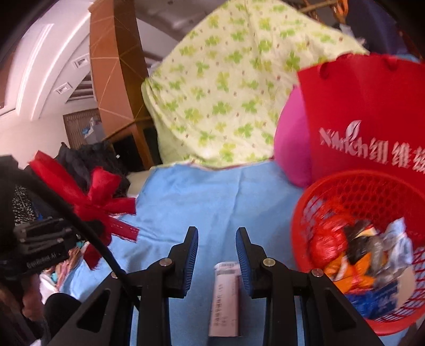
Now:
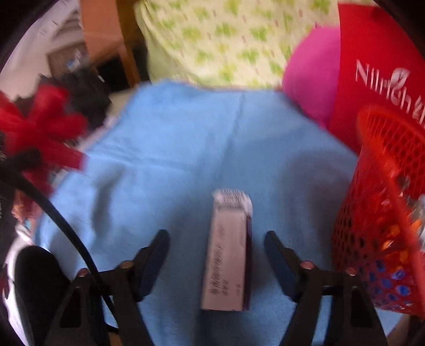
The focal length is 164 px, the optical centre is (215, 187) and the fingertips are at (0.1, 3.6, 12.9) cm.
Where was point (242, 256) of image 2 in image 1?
[235, 301]
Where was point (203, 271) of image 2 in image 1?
[210, 314]
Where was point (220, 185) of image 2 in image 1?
[222, 258]
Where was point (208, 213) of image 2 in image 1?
[212, 279]
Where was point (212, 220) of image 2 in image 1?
[214, 282]
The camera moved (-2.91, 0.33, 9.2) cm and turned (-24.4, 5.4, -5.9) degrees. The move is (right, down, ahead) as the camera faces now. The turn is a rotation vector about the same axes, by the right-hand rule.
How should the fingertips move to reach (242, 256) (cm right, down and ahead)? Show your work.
In image 1: (235, 301)
Lens distortion: too large to triangulate
Estimated depth ≈ 12.8 cm
Right of the camera ≈ 2.3 cm
Down from the camera ≈ 5.8 cm
Offset = (right, down, depth) − fingertips = (2.3, 5.8, 12.8) − (0.1, 3.6, 12.9) = (2.2, 2.2, -0.1) cm
Is that point where the fingertips would close? no
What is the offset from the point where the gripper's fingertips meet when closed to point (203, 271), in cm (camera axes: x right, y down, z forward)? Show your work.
In image 1: (210, 314)
Lens distortion: too large to triangulate
Estimated depth ≈ 15.6 cm
Right of the camera ≈ -1.3 cm
Down from the camera ≈ 8.9 cm
Offset = (right, down, depth) − fingertips = (-1.3, 8.9, 15.6) − (0.1, 3.6, 12.9) = (-1.4, 5.3, 2.7) cm
Is that point where the fingertips would close? no
